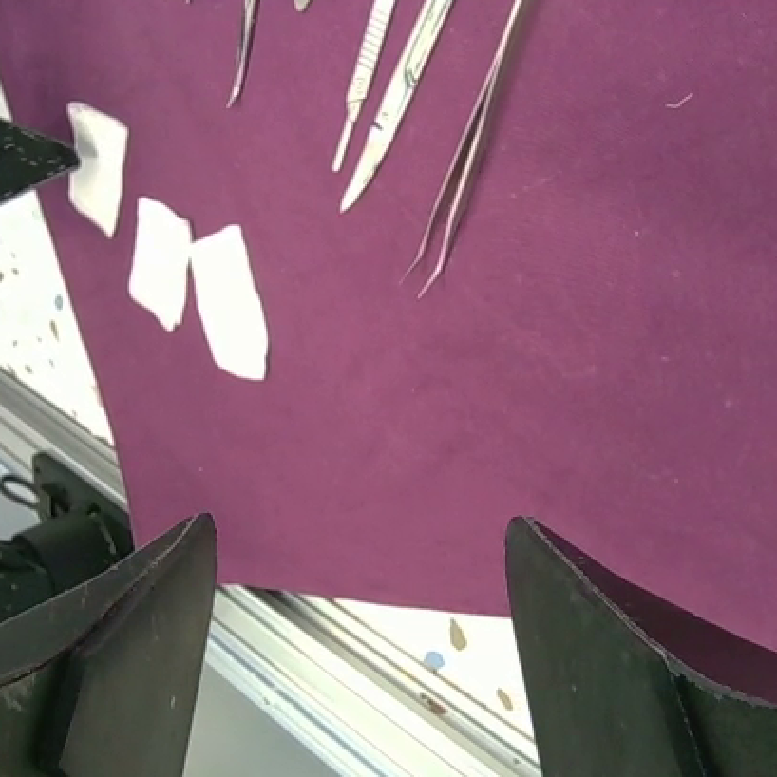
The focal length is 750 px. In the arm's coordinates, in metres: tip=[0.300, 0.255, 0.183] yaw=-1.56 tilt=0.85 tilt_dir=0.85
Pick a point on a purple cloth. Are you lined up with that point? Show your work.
Purple cloth: pixel (679, 354)
Where the gripper would land if it went straight down: (663, 372)
Gap right in the picture ≈ 0.005 m
Gap up in the picture ≈ 0.008 m
Picture right, in the arm's axes = (cos(yaw), sin(yaw)) = (cos(-1.56), sin(-1.56)) = (0.011, -1.000)
Picture up, in the arm's axes = (-sin(yaw), cos(yaw)) = (1.000, 0.011)
Move = gap right * picture right + gap up * picture up = 0.005 * (0.011, -1.000) + 0.008 * (1.000, 0.011) = (0.008, -0.005) m
Goal = tip + move = (0.300, 0.255) + (0.008, -0.005) = (0.308, 0.250) m
Length of the move = sqrt(0.008^2 + (-0.005)^2) = 0.009 m
Lined up (within 0.02 m)? 0.009 < 0.02, so yes
